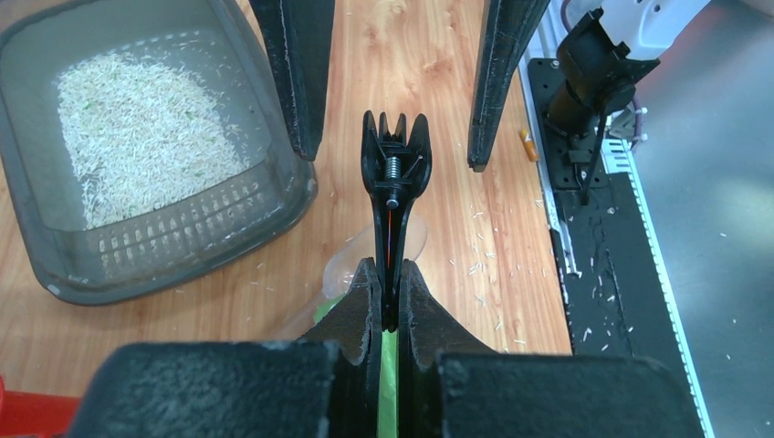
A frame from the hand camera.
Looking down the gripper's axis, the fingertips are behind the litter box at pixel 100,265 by 10.0 cm.
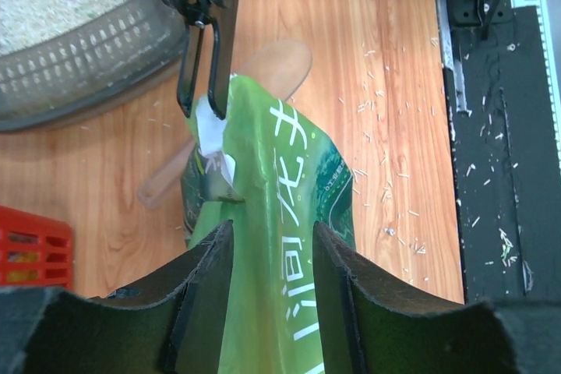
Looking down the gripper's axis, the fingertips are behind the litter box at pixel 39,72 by 19.3 cm.
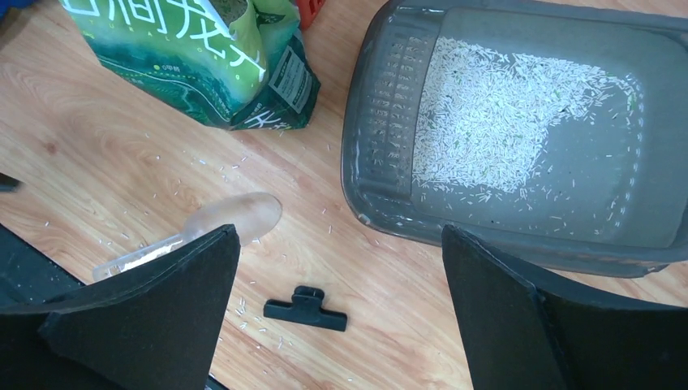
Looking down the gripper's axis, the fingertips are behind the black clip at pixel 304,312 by 7.4 cm.
